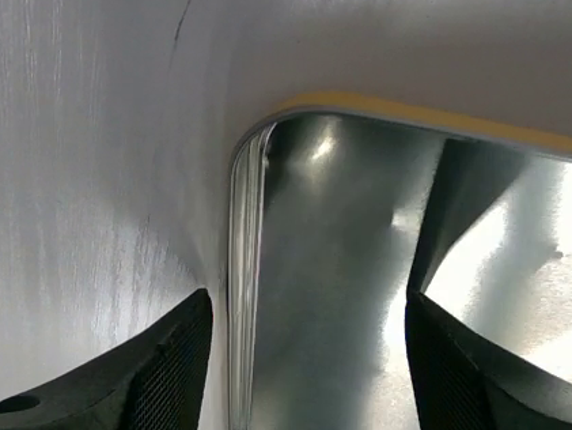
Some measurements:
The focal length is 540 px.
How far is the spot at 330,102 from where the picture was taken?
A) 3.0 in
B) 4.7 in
B)
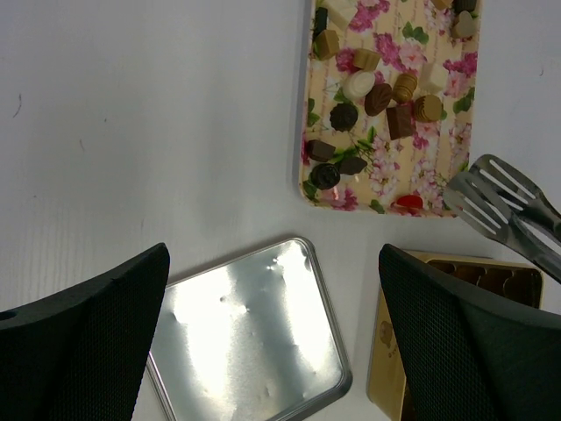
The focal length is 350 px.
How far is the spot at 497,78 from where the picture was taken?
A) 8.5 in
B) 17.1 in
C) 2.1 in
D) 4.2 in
B)
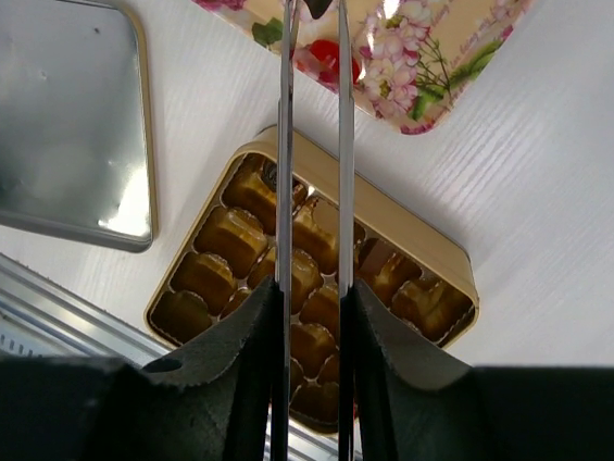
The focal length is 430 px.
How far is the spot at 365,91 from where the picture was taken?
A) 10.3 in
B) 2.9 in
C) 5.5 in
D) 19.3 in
A)
